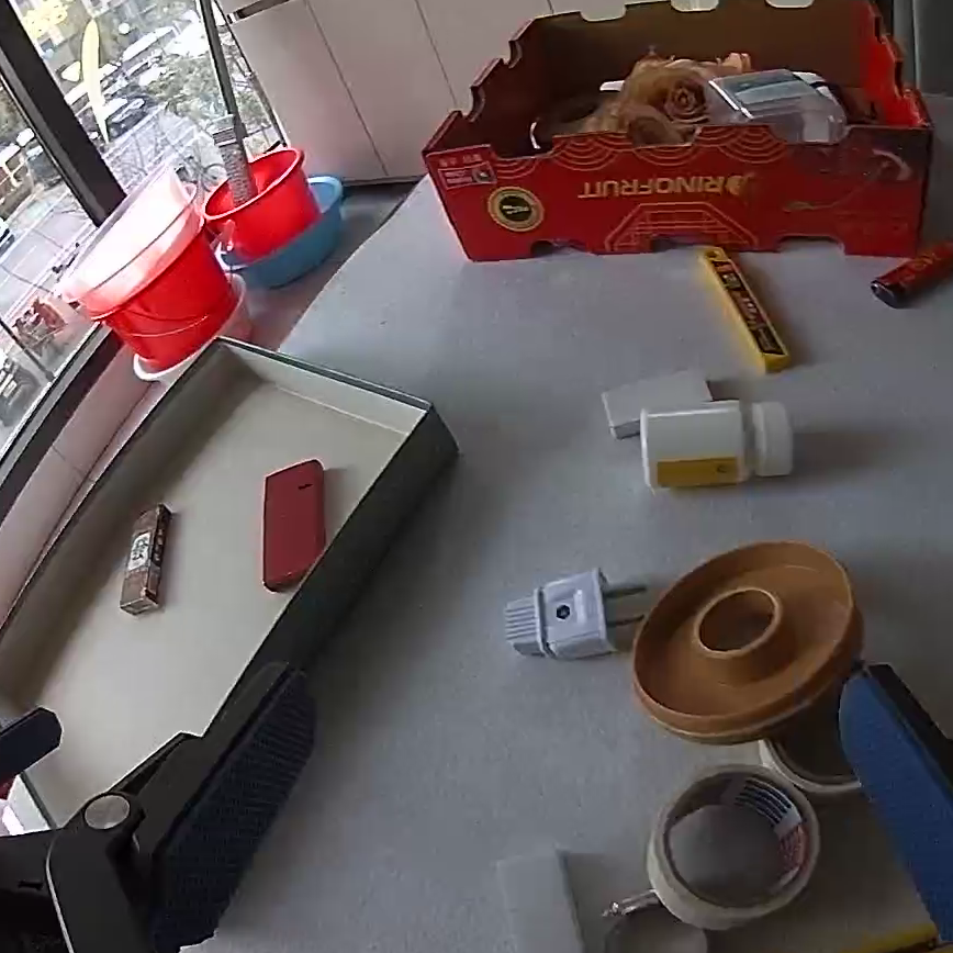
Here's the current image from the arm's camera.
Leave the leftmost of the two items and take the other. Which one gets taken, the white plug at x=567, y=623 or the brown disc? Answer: The brown disc
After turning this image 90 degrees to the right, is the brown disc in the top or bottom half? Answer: Bottom
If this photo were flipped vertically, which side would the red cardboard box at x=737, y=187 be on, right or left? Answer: Right
